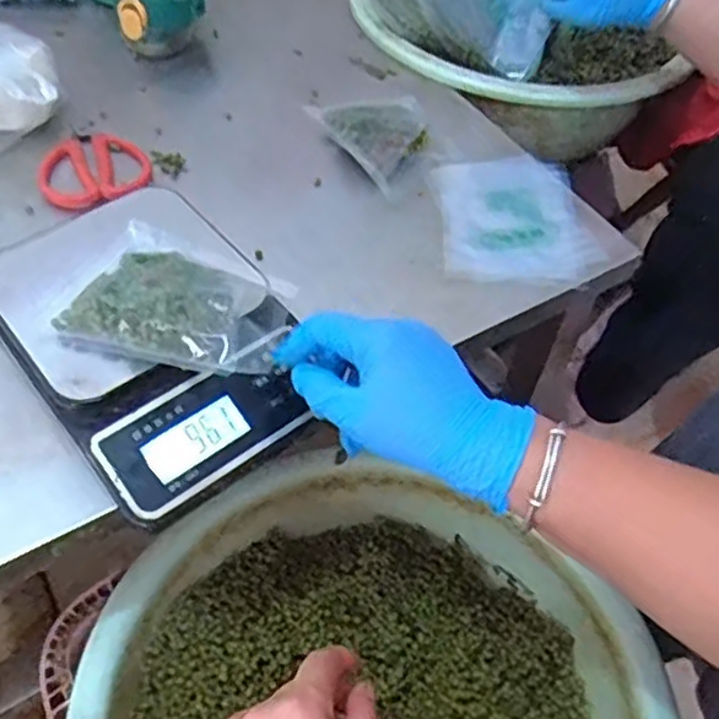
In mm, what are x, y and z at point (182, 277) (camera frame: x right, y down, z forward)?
(-104, -48, 434)

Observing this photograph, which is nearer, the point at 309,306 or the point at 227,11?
the point at 309,306

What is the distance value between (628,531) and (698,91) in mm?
571

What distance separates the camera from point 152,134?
66.1 cm

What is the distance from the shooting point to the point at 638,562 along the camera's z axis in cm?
35.8

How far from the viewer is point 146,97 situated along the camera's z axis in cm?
68.9

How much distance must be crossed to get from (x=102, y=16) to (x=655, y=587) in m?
0.731

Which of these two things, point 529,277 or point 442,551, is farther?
point 442,551

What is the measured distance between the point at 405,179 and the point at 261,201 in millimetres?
121

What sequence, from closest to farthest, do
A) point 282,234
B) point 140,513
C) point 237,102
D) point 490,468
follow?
1. point 490,468
2. point 140,513
3. point 282,234
4. point 237,102

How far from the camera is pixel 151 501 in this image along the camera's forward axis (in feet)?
1.383

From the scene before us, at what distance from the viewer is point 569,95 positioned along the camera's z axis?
70.3 centimetres

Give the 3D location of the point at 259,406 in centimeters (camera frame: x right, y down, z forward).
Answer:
(-6.1, 2.9, 45.5)

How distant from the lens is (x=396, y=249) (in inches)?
22.49

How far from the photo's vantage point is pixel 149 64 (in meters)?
0.724

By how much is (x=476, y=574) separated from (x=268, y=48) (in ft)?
1.772

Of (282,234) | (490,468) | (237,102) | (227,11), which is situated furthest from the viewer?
(227,11)

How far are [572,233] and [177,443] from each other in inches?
13.61

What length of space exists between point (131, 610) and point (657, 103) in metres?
0.707

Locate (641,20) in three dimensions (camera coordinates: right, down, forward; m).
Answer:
(0.233, -0.281, 0.615)

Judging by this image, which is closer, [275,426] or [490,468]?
[490,468]

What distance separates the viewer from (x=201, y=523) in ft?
1.830

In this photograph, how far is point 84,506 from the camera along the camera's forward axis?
43.8 cm
